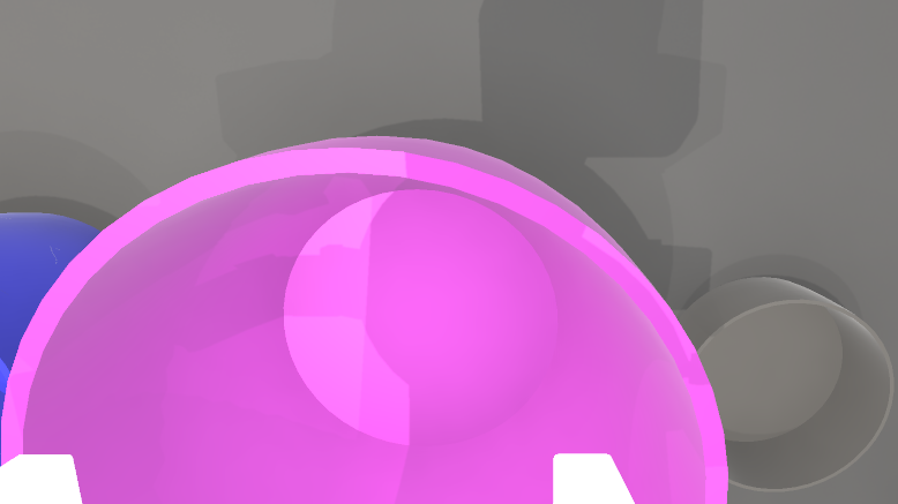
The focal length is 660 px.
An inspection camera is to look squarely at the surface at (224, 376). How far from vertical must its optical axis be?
about 71 deg
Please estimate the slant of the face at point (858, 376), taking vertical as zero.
about 4 deg
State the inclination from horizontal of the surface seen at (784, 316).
about 0 deg
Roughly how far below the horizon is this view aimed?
about 74 deg
